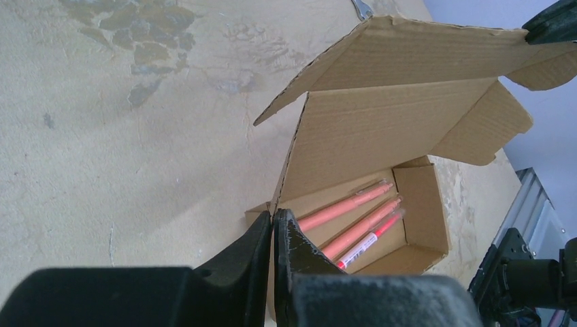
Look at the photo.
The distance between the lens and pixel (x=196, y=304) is four centimetres.
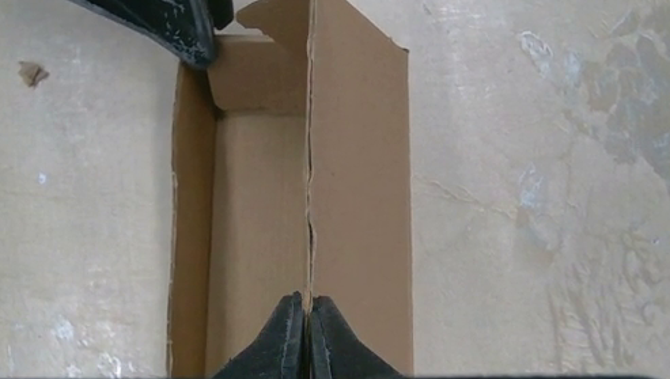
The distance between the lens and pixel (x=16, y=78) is thirty-two centimetres.
